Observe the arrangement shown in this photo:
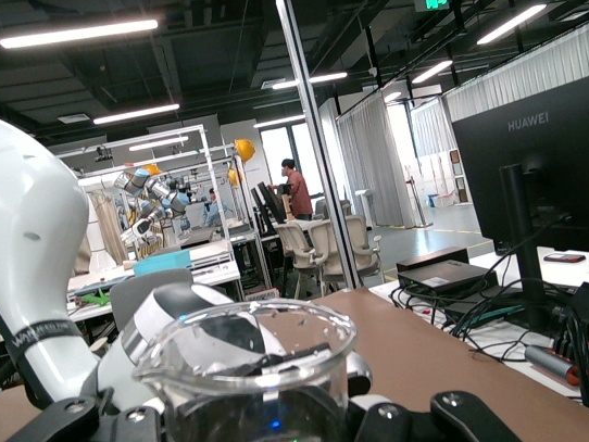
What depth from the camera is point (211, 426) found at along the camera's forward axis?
0.100m

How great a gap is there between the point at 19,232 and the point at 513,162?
889 mm

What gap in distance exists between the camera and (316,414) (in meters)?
0.105

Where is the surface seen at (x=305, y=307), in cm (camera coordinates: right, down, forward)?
(0.4, 3.0, 14.6)

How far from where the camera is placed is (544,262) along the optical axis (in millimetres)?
1227

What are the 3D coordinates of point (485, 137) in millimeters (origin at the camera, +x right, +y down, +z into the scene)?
(439, -193, 955)

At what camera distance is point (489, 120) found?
92.9cm

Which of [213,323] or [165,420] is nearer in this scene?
[165,420]

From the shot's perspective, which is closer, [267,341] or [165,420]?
[165,420]

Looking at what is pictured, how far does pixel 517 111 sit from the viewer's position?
0.840m

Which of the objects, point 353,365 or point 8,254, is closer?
point 353,365

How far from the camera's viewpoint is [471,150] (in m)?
1.018

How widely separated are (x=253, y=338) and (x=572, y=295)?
2.918 ft

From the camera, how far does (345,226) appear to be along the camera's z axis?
1.404m

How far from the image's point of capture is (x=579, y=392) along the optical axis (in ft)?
1.973

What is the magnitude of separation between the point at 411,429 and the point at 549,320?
846mm

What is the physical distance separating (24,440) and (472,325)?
93.0 cm

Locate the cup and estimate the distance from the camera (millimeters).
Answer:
[246,391], 101 millimeters
